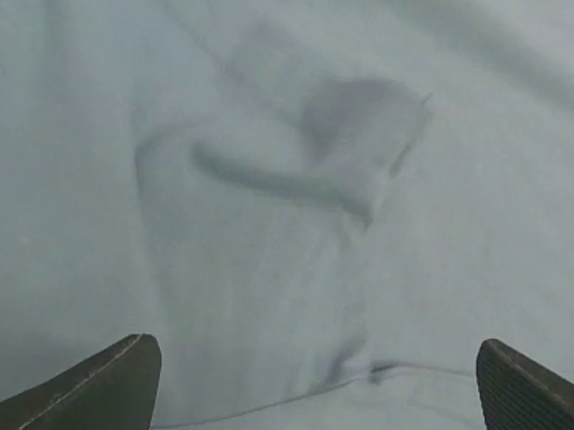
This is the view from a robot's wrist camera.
farther of the spot at pixel (162, 429) and the spot at pixel (264, 242) - The spot at pixel (264, 242)
true distance the spot at pixel (333, 299) to the spot at pixel (547, 125) - 16 cm
the spot at pixel (549, 163) vs the spot at pixel (411, 365) nearer - The spot at pixel (411, 365)
the spot at pixel (547, 125)/the spot at pixel (333, 299) closer to camera - The spot at pixel (333, 299)
the spot at pixel (352, 32) depth estimate - 27 cm
